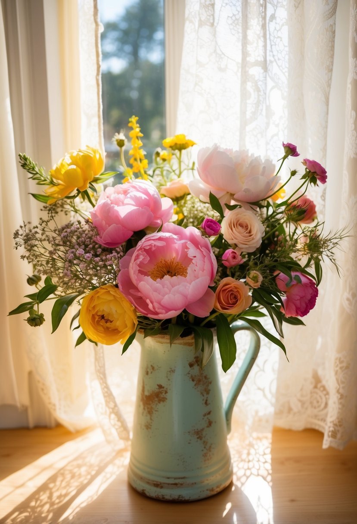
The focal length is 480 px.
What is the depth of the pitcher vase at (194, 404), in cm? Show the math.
Edges: (192, 336), (179, 501)
Actual size ~ 29.4 cm
Apparent size = sqrt((192 - 179)**2 + (501 - 336)**2) = 166 px
Depth = focal length * actual size / apparent size = 480 * 29.4 / 166 = 85.0 cm
